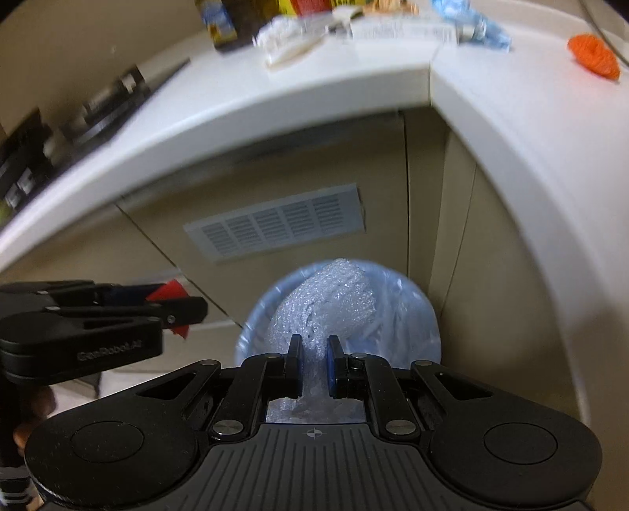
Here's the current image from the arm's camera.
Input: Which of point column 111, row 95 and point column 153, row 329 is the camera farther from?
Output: Point column 111, row 95 lies farther out.
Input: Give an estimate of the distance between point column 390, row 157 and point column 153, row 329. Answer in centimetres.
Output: The distance is about 27.2 centimeters.
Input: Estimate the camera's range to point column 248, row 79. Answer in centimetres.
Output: 25.5 centimeters or so.
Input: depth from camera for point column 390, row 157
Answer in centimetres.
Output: About 28.6 centimeters.
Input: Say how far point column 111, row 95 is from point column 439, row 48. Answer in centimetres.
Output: They're about 57.9 centimeters apart.
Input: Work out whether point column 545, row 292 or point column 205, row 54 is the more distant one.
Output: Point column 205, row 54 is farther.
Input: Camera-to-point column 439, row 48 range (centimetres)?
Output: Approximately 20.9 centimeters.
